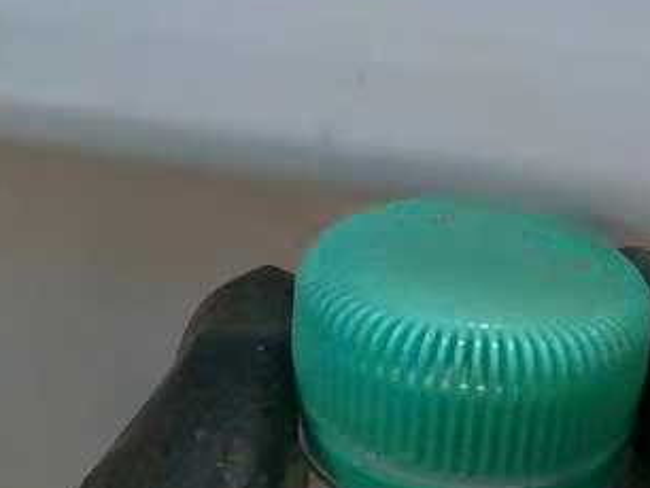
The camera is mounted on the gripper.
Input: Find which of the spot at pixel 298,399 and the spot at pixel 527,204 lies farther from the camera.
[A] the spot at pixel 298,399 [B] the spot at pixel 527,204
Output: [B] the spot at pixel 527,204
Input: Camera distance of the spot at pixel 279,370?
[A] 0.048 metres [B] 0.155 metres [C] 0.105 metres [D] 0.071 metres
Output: [D] 0.071 metres
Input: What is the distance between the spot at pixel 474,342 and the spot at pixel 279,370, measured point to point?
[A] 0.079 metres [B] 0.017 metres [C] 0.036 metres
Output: [B] 0.017 metres
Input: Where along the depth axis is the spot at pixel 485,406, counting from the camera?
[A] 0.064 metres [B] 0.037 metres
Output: [A] 0.064 metres
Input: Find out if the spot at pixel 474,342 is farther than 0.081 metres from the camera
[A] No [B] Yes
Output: [A] No
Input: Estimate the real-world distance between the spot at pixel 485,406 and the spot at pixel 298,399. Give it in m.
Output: 0.017 metres
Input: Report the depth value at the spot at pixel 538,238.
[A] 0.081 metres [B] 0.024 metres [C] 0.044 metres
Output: [A] 0.081 metres
